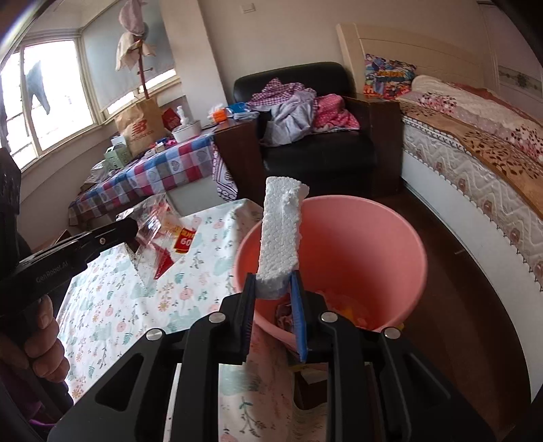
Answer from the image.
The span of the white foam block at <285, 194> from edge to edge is 0.025m.
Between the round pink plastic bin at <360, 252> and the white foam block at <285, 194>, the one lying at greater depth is the round pink plastic bin.
